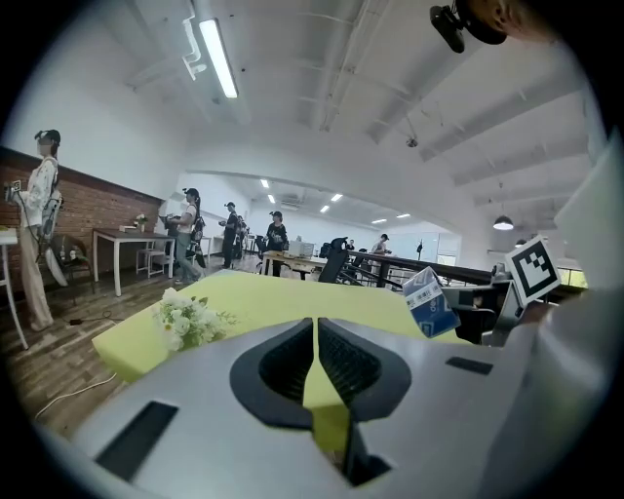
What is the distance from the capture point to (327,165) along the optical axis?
2681mm

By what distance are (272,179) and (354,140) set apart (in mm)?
1940

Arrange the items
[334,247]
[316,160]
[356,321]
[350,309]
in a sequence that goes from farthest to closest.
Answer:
[316,160] > [334,247] > [350,309] > [356,321]

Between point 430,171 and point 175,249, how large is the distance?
6232 millimetres

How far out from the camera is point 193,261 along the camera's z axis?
300.0 centimetres

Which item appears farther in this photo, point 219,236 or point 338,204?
point 338,204

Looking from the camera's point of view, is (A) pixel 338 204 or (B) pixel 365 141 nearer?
(B) pixel 365 141

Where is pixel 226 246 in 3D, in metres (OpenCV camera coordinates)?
(-2.214, -0.064, 3.490)

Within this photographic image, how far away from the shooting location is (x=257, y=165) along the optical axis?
2512mm

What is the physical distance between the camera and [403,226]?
17.466 feet

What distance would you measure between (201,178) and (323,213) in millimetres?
4096

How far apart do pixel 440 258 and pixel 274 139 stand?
6.32 meters

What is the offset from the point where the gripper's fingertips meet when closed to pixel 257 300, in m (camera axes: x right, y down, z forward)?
(-0.217, 0.146, 0.417)

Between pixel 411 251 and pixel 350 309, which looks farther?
pixel 411 251

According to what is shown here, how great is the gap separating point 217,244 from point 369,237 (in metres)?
5.46

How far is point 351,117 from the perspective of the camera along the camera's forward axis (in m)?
2.24

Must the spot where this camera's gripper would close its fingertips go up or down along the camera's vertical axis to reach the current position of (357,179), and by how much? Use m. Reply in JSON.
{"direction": "up", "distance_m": 1.467}

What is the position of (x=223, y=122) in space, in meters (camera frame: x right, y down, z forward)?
(-1.904, -2.718, 2.291)

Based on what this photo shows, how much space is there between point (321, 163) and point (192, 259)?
3.61m

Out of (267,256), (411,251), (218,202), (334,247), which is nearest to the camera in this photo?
(334,247)

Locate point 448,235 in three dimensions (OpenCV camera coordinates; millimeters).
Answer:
(4925, -482, 4240)

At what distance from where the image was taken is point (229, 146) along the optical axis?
7.865ft

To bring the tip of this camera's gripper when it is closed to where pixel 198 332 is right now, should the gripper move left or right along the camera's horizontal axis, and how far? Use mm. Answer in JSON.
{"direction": "left", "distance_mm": 231}

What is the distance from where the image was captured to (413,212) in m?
3.06

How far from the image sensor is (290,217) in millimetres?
5424

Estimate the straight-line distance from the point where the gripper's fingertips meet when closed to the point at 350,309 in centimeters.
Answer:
55.5

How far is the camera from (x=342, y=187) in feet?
9.06
